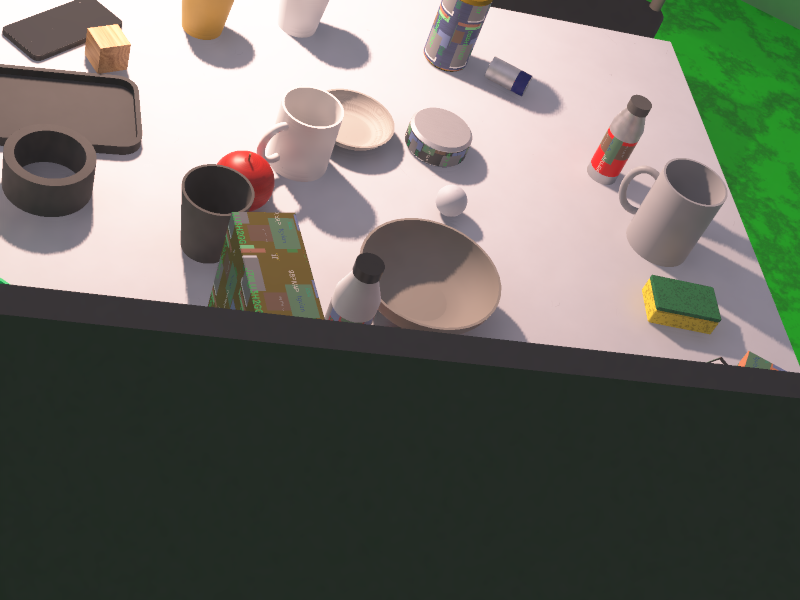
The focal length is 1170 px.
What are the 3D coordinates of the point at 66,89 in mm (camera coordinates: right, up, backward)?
(-404, 255, -1413)

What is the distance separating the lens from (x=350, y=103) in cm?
153.7

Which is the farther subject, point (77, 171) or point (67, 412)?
point (77, 171)

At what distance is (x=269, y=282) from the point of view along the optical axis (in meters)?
0.88

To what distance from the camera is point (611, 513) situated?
30.88 inches

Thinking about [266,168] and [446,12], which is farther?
[446,12]

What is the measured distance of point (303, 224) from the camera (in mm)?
1382

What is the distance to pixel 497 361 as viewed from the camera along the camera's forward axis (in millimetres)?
649

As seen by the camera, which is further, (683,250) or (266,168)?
(683,250)

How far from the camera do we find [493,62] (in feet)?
5.45

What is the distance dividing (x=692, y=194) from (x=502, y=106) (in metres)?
0.30

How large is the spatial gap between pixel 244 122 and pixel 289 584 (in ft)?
2.58

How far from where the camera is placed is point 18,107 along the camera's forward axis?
1.37m

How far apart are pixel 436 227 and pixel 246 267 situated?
1.717 feet

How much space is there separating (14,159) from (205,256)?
0.744 ft

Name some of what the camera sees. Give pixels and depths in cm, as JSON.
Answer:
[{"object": "mug", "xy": [671, 213], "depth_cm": 146.1}, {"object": "cup", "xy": [214, 197], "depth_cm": 130.2}]

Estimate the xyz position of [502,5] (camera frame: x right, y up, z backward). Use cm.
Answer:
(22.2, 63.6, -252.1)

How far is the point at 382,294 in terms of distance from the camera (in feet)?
4.39
